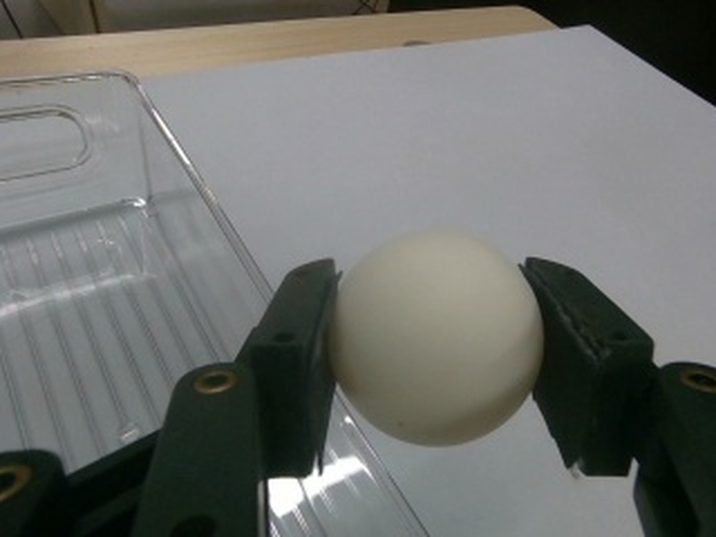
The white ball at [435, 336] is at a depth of 0.069 meters.
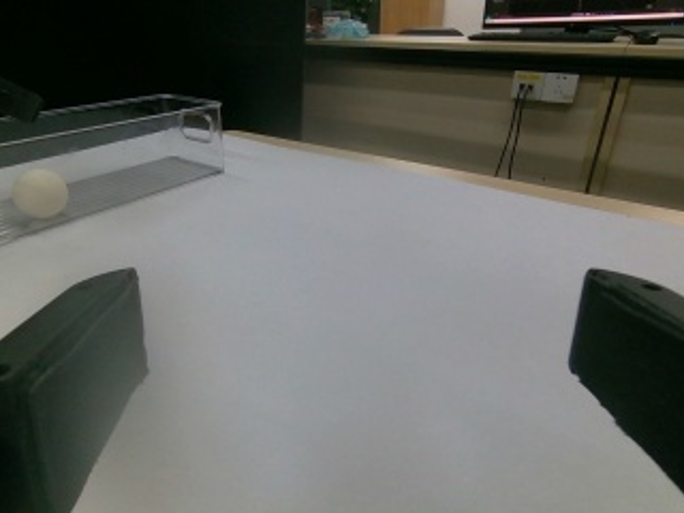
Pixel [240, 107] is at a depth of 1.131 meters.
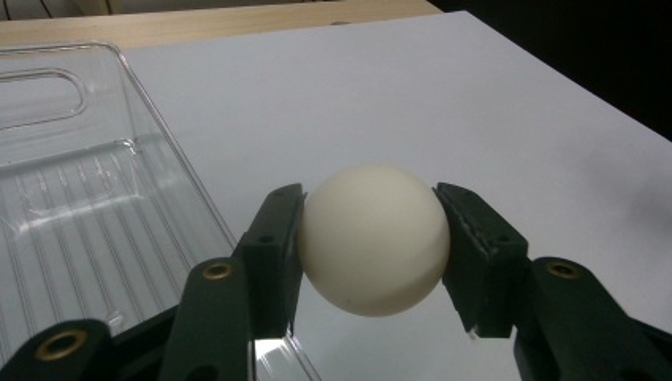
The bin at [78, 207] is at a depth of 0.204 meters.
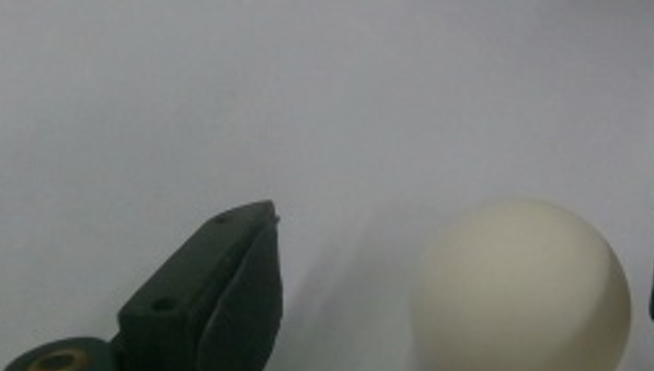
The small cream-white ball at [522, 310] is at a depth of 0.089 meters.
